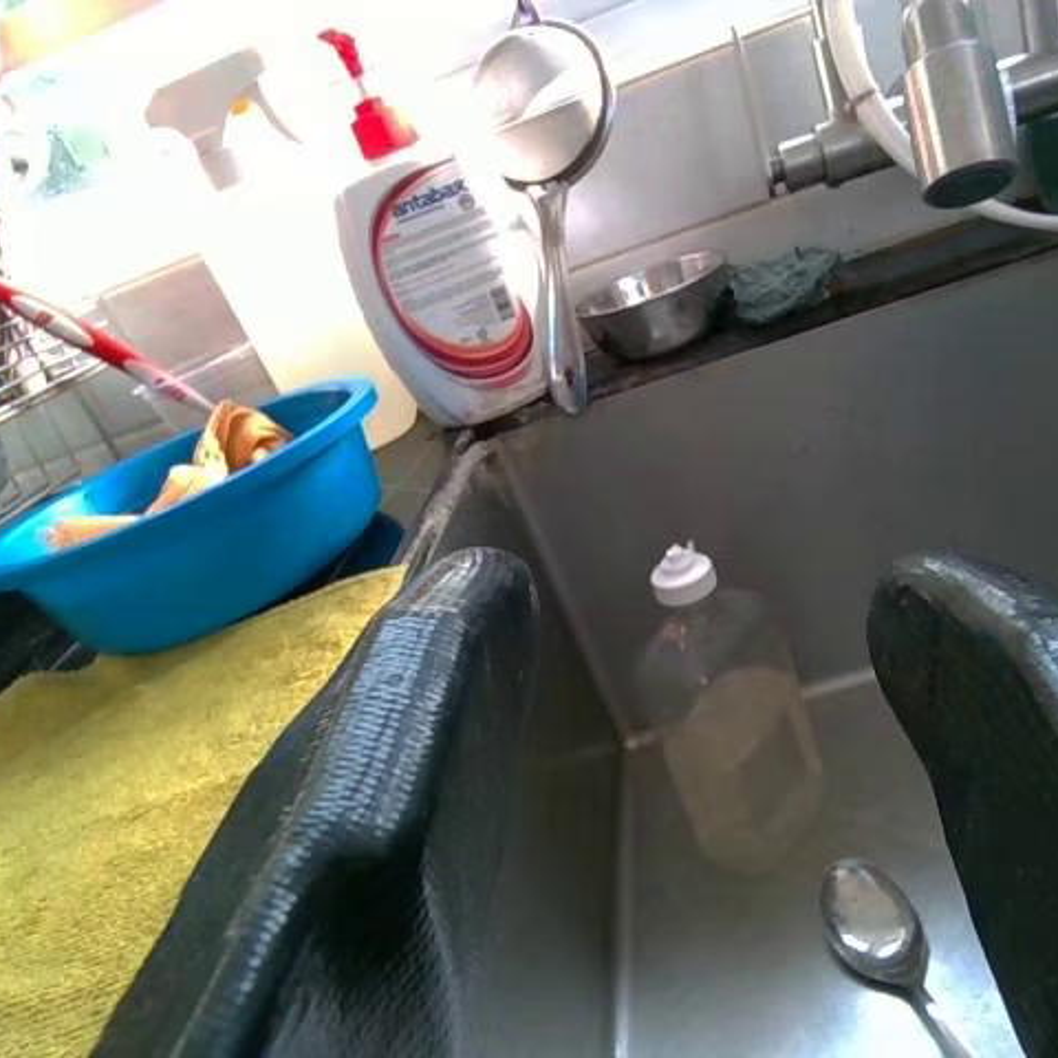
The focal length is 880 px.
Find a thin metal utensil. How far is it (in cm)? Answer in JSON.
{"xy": [873, 926], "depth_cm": 38.0}
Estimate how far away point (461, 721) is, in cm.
6.8
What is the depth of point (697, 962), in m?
0.409
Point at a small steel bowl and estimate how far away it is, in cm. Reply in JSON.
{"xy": [649, 314], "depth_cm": 44.4}
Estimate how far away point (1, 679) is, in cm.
36.4
